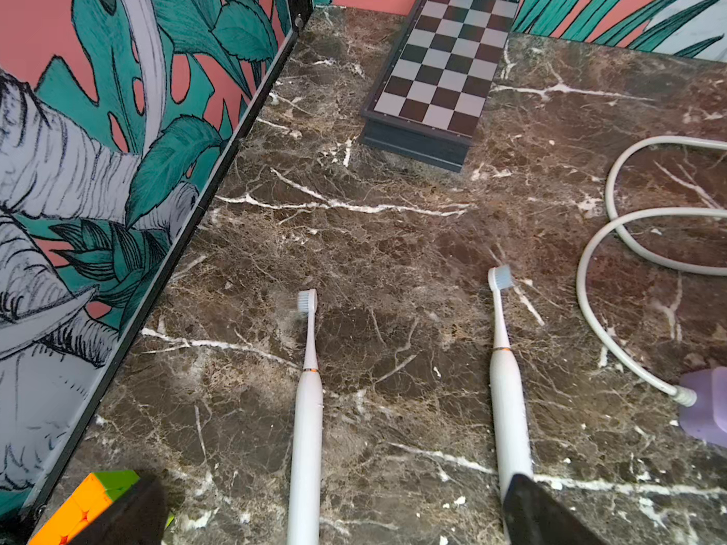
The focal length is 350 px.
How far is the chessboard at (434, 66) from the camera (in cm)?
40.6
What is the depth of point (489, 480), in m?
0.281
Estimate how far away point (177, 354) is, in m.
0.342
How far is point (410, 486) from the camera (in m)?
0.283
